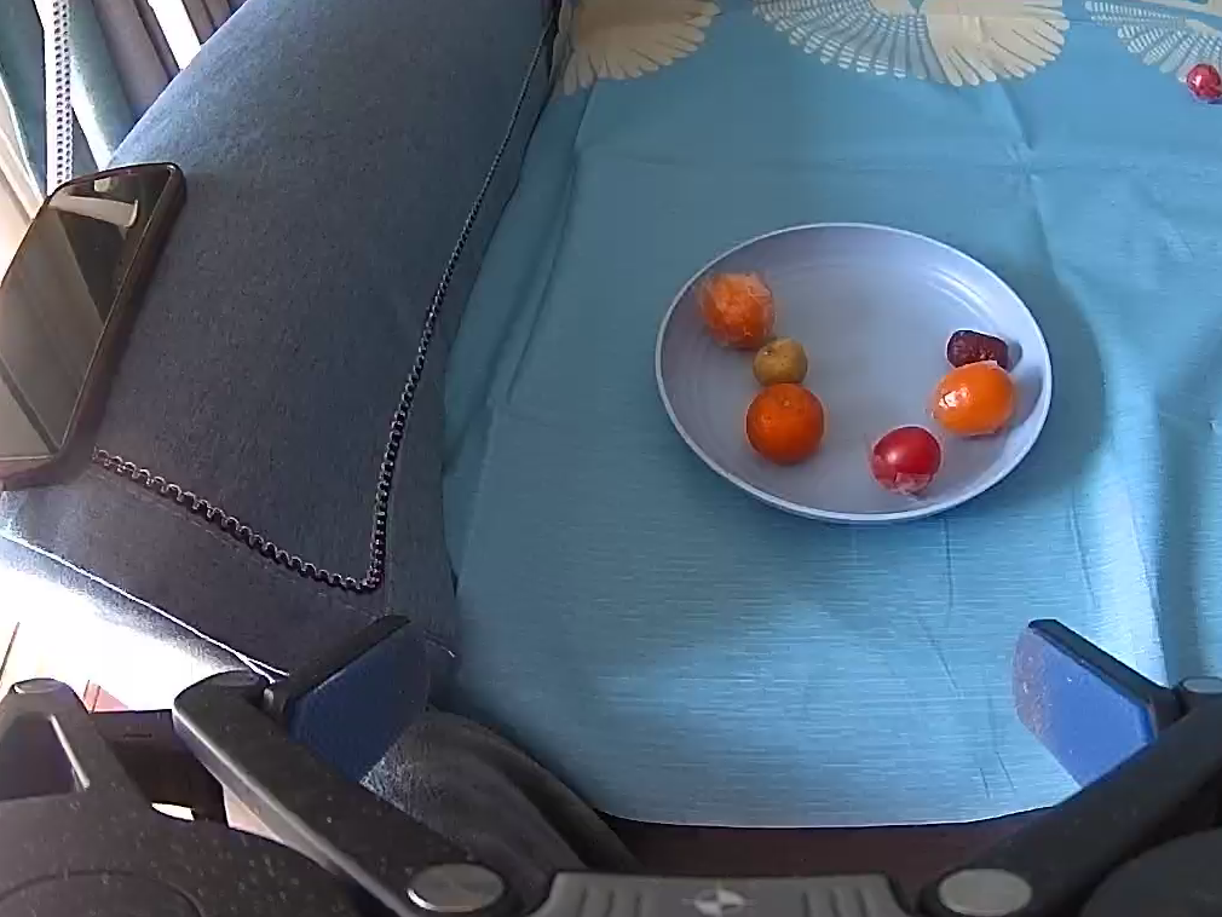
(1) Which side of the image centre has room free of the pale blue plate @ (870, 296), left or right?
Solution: left
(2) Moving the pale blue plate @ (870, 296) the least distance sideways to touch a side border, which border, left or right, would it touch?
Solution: right
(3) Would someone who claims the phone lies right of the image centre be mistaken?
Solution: yes
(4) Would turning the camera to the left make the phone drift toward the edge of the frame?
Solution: no
